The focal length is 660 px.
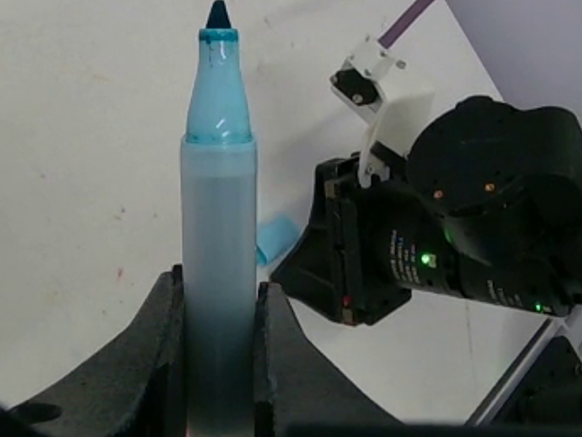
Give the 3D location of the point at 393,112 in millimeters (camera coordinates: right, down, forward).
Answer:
(57, -59, 371)

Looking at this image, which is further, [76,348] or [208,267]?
[76,348]

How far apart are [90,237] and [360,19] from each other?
359 millimetres

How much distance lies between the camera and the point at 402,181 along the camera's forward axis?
1.285ft

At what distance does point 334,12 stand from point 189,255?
1.747 feet

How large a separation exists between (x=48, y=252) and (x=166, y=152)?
0.113 m

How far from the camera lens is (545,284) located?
319 mm

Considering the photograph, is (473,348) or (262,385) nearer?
(262,385)

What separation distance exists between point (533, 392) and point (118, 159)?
41.1 cm

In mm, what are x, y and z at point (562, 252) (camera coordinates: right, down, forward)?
(119, 15, 295)

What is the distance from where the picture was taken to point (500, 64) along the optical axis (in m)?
0.767

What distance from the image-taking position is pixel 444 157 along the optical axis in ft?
0.950

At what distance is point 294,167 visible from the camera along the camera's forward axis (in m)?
0.524

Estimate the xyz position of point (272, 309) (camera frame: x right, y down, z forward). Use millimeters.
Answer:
(-4, 17, 121)

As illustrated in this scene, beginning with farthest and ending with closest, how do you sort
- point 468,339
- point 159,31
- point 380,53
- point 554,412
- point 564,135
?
point 468,339, point 554,412, point 159,31, point 380,53, point 564,135

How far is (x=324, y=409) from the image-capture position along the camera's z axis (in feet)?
0.259

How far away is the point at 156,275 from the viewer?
424mm

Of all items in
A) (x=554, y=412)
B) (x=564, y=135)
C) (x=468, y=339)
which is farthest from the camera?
(x=468, y=339)

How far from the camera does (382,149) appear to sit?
377mm

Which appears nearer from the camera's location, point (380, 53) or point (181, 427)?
point (181, 427)

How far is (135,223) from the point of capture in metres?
0.426

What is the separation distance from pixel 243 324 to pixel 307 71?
0.466 meters

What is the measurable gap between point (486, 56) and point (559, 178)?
0.552 m
